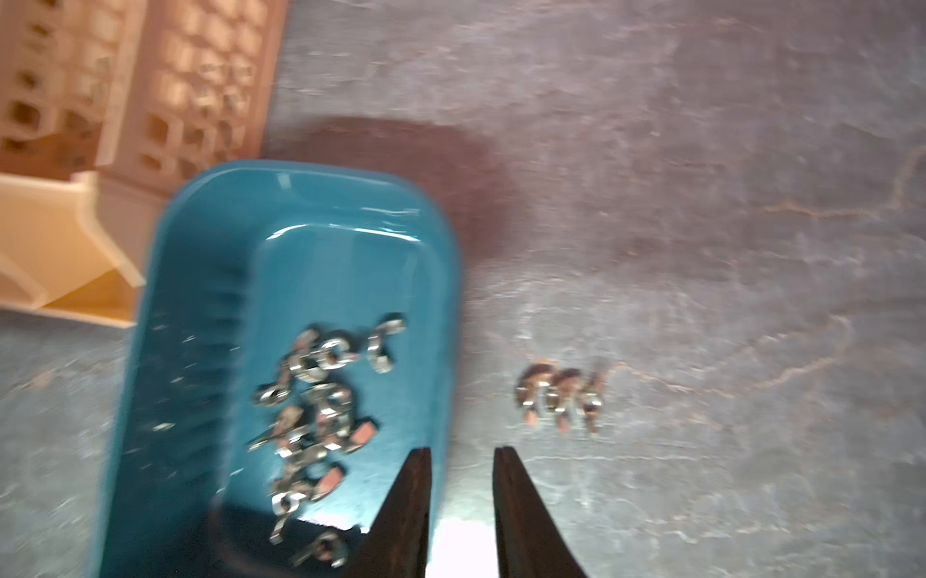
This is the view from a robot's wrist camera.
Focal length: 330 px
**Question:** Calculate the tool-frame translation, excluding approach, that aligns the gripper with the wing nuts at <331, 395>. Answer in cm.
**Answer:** 8.4 cm left and 6.8 cm down

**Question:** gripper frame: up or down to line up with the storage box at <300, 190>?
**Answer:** up

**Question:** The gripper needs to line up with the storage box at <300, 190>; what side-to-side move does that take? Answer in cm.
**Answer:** 9.4 cm left

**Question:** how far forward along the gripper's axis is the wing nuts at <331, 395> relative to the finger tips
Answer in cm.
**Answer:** 9.6 cm

